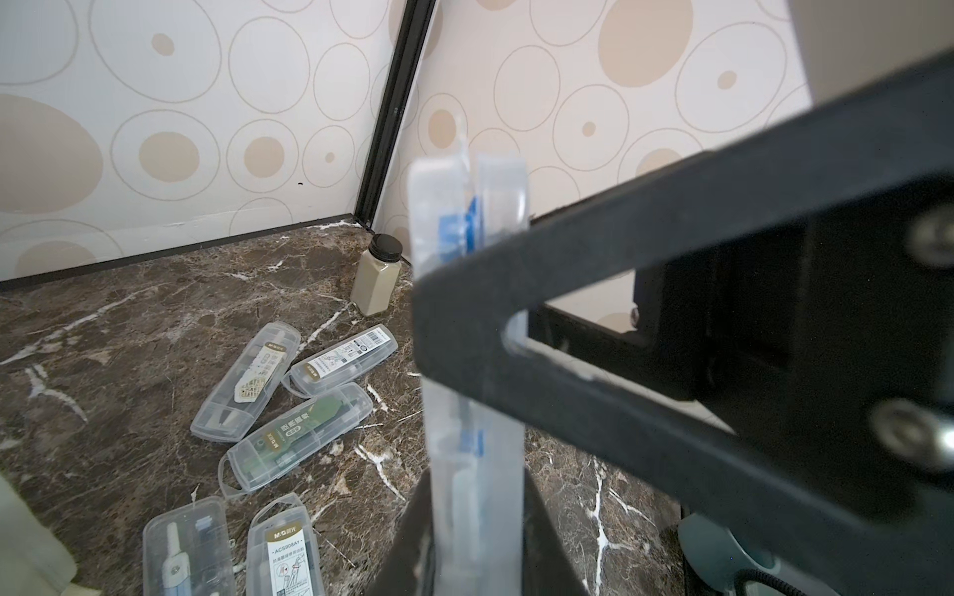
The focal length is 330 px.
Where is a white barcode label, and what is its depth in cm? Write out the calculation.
Location: (326, 363)
Endpoints: (308, 372), (384, 334)
Span in pixels = √((384 − 308)² + (372 − 334)²) = 85 px
Physical span ≈ 10.0 cm
Depth = focal length × physical span / span in pixels = 330 × 10.0 / 85 = 38.8 cm
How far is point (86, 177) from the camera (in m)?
0.341
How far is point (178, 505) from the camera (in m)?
0.253
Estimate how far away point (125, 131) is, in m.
0.345
